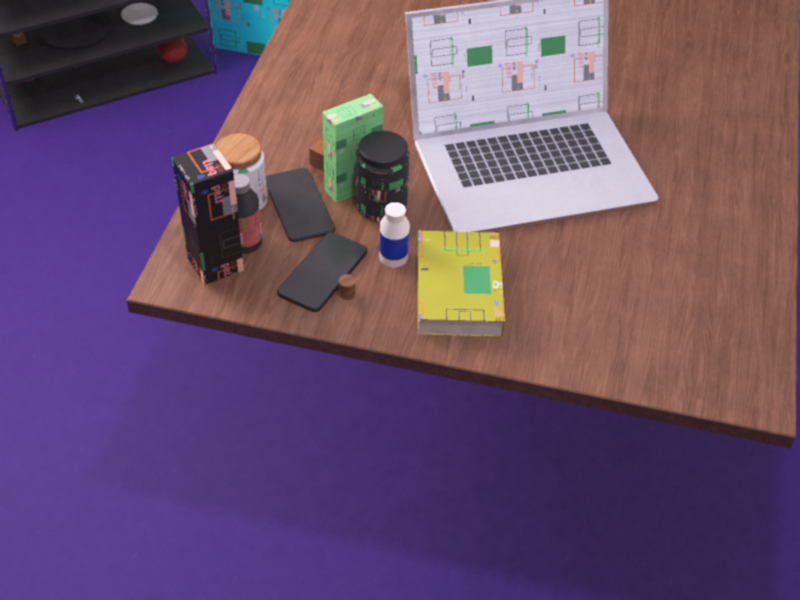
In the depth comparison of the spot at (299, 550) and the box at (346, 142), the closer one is the box at (346, 142).
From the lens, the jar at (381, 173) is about one hundred seventy-seven centimetres away.
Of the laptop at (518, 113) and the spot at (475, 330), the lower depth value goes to the spot at (475, 330).
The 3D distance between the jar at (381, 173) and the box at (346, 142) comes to eight centimetres.
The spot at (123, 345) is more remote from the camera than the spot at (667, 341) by eighty-five centimetres.
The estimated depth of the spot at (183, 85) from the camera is three hundred nineteen centimetres.
